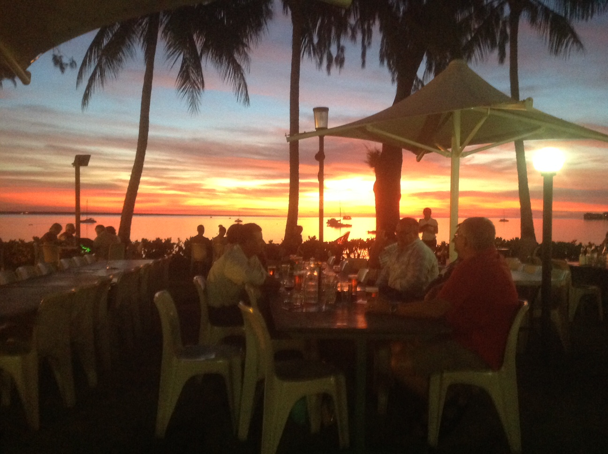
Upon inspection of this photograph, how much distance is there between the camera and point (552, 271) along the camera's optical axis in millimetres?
5840

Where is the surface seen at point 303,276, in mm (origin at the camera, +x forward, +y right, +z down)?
(4254, -2, 389)

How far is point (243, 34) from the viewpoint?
13.8 m

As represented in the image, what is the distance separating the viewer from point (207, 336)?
4.56 metres

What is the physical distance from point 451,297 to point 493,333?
0.33m

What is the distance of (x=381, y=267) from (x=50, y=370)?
3.73 meters

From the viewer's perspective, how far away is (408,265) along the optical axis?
466cm

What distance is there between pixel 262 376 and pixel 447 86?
3078 millimetres

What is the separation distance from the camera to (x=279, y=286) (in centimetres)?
476

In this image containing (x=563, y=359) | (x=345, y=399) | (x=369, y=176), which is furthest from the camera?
(x=369, y=176)

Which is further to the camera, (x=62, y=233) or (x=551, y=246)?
(x=62, y=233)

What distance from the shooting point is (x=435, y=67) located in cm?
1470

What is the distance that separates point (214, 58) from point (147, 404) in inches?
451

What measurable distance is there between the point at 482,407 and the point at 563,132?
9.90 ft

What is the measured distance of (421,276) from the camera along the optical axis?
460cm

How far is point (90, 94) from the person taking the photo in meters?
13.7

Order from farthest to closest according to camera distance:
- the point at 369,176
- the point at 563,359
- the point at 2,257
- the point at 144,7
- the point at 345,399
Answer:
the point at 369,176 → the point at 2,257 → the point at 563,359 → the point at 345,399 → the point at 144,7

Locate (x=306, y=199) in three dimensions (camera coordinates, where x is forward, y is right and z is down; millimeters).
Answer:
(17406, 67, -875)

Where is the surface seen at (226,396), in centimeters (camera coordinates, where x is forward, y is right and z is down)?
(430, -61, 133)

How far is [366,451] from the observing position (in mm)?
3256

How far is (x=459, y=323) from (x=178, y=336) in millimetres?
1854

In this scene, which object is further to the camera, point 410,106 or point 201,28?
point 201,28
